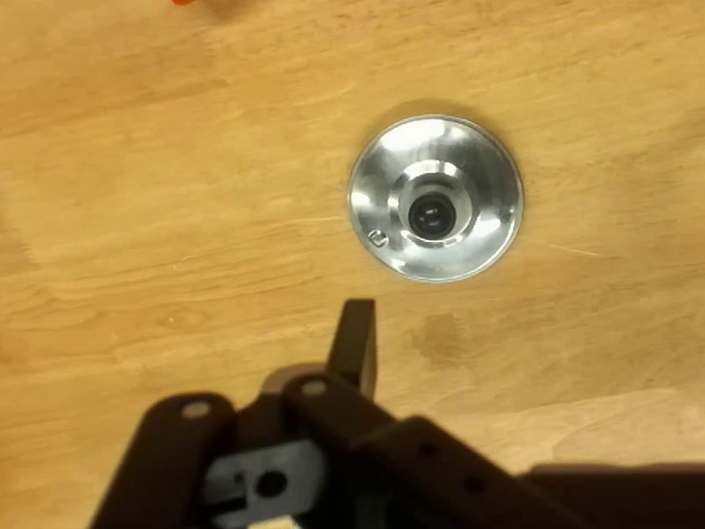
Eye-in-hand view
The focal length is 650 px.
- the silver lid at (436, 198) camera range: 331 mm
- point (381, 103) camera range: 345 mm
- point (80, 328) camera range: 435 mm
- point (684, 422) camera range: 394 mm
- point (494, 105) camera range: 335 mm
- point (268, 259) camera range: 394 mm
